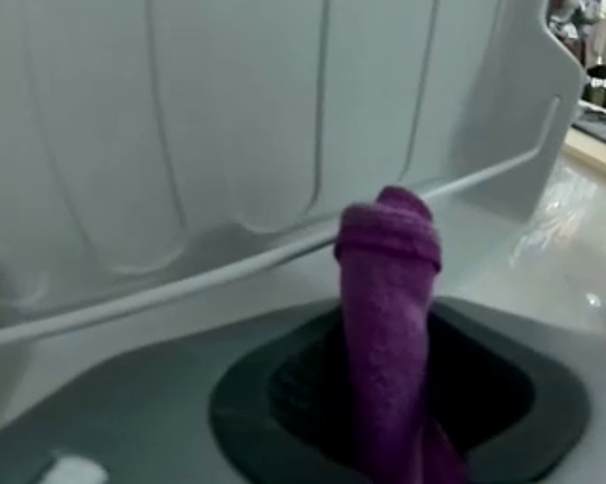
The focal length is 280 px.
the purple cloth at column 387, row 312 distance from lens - 90 mm
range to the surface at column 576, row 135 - 513 mm
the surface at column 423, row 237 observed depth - 87 mm
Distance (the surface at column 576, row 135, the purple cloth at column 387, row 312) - 877 mm
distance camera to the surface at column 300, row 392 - 87 mm
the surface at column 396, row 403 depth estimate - 91 mm
